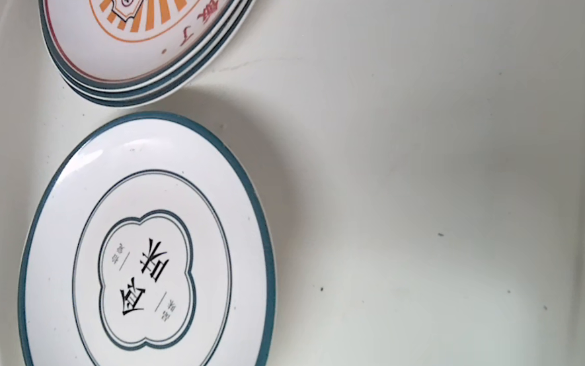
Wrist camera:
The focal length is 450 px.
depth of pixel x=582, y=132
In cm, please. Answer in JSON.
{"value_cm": 18.9}
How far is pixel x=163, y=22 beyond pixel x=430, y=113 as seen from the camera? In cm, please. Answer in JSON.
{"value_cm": 4.6}
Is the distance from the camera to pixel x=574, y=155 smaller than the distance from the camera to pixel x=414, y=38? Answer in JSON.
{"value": true}
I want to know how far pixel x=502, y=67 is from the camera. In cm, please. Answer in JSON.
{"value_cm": 20.4}
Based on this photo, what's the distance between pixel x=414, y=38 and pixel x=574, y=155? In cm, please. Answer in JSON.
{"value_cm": 7.9}
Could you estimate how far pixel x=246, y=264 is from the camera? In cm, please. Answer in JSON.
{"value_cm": 20.6}
